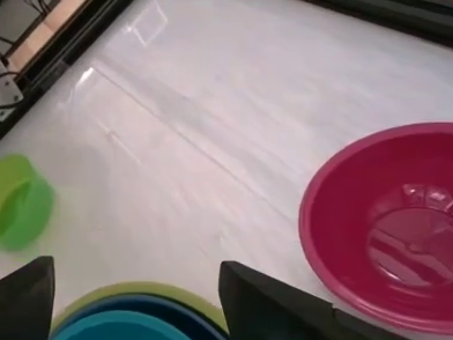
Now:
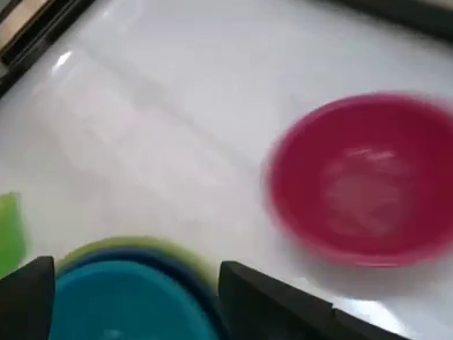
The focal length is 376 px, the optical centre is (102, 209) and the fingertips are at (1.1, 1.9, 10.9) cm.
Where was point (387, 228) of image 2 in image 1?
[436, 283]
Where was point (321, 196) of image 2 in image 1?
[364, 237]
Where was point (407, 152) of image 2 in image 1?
out of view
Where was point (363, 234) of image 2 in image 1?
[405, 286]
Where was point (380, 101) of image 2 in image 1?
[441, 132]
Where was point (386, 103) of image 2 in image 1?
[447, 135]
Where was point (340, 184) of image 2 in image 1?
[384, 225]
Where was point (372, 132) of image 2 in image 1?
[429, 168]
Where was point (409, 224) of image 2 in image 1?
out of view
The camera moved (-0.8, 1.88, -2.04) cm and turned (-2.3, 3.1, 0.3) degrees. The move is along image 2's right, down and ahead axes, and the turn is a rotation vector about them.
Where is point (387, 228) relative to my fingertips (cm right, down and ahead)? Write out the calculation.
In image 1: (436, 283)
Lens distortion: small
Corrected for the turn = (436, 283) rotated by (2.3, -3.1, -0.3) degrees = (400, 263)
Disparity in y = 263 - 228 = 35 px
Pixels from centre = 263 - 209 = 54 px
Depth = (focal length * move down - pixels from centre * move ahead) / disparity = (376 * 1.88 - 54 * (-2.04)) / 35 = (706.88 - (-110.16)) / 35 = 817.04 / 35 = 23.3 cm
Right of the camera: about 17.9 cm
Down from the camera: about 1.2 cm
From the fingertips = (right, down, depth) - fingertips = (17.9, 1.2, 23.3) - (1.1, 1.9, 10.9) = (16.8, -0.7, 12.4) cm
Between the fingers? no
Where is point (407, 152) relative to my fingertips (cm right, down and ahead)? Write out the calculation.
In image 1: out of view, so can't triangulate
Depth by eye: about 24.5 cm
Right of the camera: about 20.2 cm
Down from the camera: about -3.8 cm
From the fingertips = (right, down, depth) - fingertips = (20.2, -3.8, 24.5) - (1.1, 1.9, 10.9) = (19.1, -5.7, 13.6) cm
Between the fingers? no
